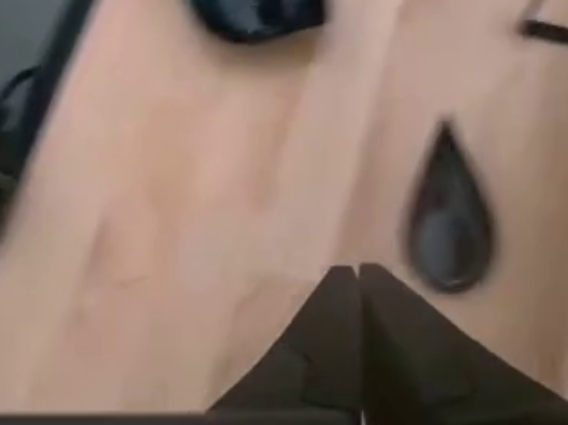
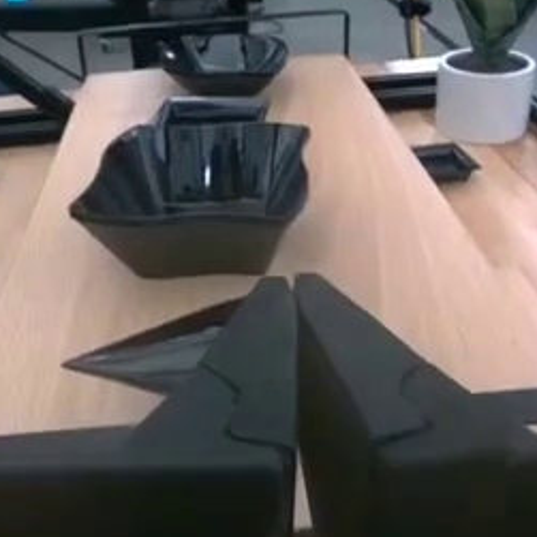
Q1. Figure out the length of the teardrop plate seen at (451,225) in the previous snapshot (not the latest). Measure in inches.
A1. Around 3.8 in

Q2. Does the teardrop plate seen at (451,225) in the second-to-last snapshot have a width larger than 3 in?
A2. No

